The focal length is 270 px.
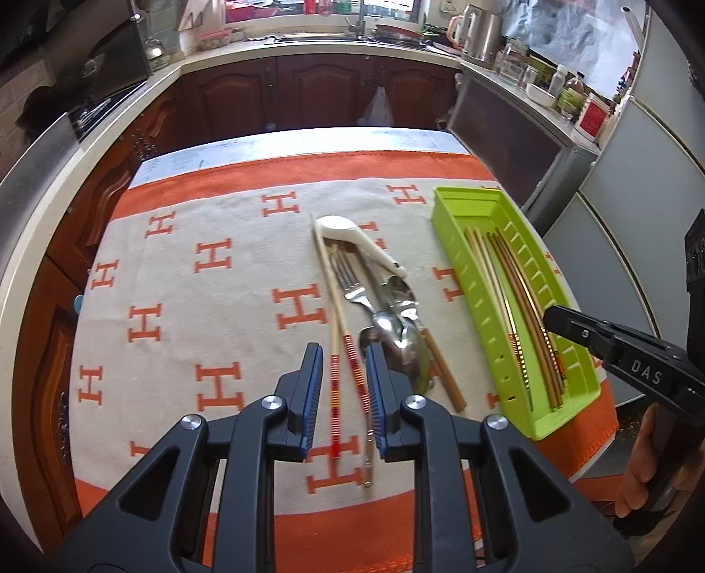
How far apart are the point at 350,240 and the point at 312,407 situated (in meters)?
0.227

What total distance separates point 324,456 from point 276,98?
1065mm

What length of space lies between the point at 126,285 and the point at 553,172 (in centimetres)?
95.3

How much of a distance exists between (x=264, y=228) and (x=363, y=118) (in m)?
0.896

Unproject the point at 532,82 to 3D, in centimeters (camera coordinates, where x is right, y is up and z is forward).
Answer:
(70.2, 73.0, 62.8)

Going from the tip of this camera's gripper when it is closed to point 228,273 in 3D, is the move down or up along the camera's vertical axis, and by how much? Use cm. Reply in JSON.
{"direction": "up", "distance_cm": 3.8}

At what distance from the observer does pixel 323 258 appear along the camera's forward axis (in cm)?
28.6

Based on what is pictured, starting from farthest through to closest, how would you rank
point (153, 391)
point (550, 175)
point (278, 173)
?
point (550, 175) > point (278, 173) > point (153, 391)

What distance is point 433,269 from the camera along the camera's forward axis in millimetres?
297

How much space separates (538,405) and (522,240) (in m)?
0.205

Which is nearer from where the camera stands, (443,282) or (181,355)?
(181,355)

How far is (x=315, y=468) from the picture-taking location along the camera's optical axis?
0.179 meters

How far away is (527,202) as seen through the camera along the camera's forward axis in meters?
0.670

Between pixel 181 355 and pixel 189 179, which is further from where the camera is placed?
pixel 189 179

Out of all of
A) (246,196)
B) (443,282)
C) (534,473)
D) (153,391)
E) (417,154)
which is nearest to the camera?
(534,473)

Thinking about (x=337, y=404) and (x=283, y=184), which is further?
(x=283, y=184)

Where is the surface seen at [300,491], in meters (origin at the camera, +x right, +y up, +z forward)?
(-0.036, -0.173, 0.166)

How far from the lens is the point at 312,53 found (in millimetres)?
709

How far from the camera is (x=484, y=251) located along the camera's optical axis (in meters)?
0.309

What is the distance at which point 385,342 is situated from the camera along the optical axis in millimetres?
228

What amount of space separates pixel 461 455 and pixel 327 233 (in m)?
0.261

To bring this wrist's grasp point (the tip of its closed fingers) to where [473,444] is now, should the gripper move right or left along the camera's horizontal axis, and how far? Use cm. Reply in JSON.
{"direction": "right", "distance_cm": 3.8}

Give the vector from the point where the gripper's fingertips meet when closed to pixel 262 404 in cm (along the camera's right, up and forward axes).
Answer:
(-2.5, -0.5, -5.6)

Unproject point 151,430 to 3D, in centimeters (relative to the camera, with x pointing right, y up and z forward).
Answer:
(-18.1, -14.3, 17.4)

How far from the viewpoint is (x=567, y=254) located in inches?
22.36

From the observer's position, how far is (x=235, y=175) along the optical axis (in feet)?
1.207

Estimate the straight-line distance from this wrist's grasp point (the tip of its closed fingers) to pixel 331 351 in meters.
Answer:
0.113
